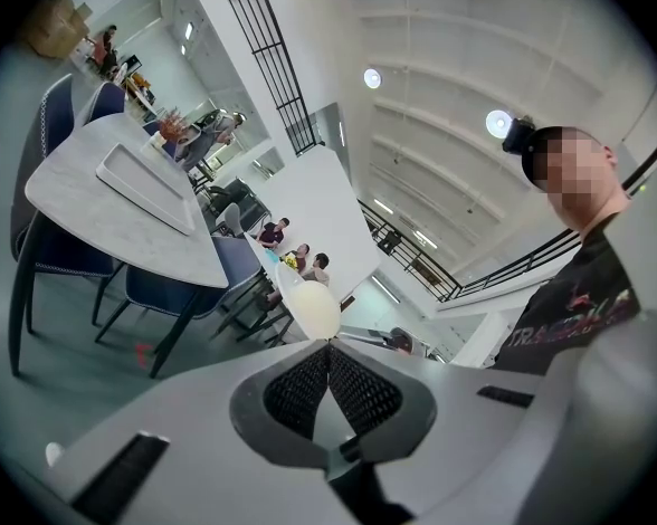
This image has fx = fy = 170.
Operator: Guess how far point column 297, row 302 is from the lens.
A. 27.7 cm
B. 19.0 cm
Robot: B
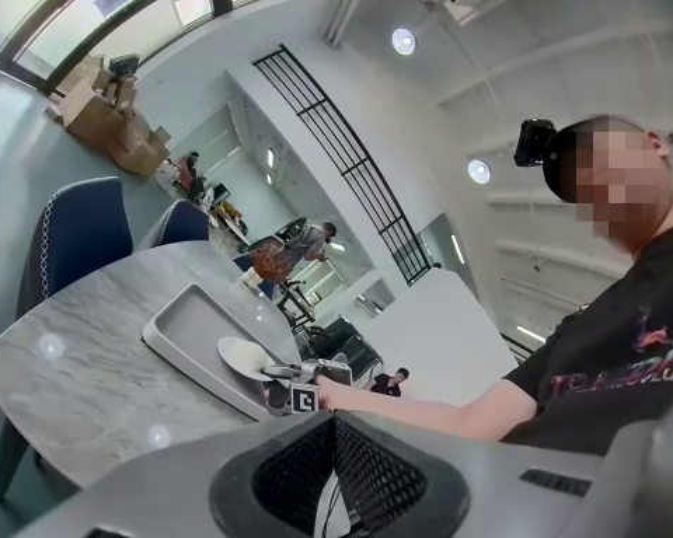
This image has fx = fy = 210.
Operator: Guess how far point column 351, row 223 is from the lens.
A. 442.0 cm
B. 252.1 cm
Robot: A
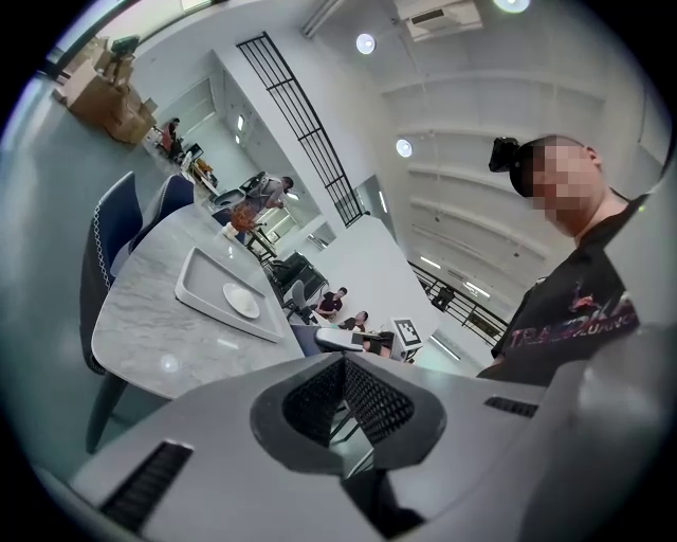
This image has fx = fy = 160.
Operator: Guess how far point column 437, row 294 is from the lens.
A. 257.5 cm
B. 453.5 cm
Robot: B
